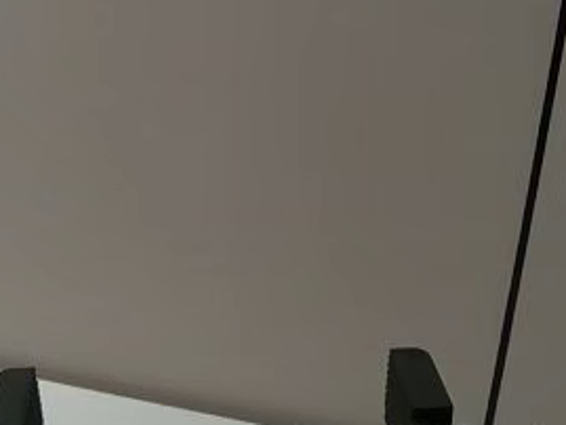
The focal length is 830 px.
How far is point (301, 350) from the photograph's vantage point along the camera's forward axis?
47.2 cm

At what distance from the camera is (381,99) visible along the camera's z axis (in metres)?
0.39

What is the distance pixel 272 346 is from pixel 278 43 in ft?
0.58

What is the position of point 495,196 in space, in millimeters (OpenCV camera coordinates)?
(99, -8, 404)

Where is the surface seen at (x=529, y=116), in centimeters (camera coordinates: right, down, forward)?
(10.9, -4.3, 38.2)

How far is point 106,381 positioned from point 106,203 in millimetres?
128

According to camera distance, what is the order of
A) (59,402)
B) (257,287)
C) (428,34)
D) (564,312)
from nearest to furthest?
(428,34), (564,312), (257,287), (59,402)

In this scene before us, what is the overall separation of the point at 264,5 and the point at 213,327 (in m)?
0.19

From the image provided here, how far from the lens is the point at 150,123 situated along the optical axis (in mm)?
425

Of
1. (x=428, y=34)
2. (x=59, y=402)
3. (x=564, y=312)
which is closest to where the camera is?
(x=428, y=34)

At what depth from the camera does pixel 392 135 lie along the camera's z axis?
400mm

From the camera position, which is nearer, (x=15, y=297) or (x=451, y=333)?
(x=451, y=333)

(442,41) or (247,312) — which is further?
(247,312)

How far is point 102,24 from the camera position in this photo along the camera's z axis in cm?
40.4

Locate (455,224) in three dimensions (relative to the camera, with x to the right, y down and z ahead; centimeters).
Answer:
(8.3, 0.5, 41.5)

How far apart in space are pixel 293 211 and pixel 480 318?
0.11 m

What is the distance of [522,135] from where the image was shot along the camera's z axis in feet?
1.27

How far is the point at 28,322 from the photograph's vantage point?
508 mm

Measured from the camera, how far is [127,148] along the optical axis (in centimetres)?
43.5

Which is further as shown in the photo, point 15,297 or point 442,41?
point 15,297

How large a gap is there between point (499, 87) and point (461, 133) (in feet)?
0.09

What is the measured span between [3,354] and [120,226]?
13.9 cm

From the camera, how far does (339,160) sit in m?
0.41
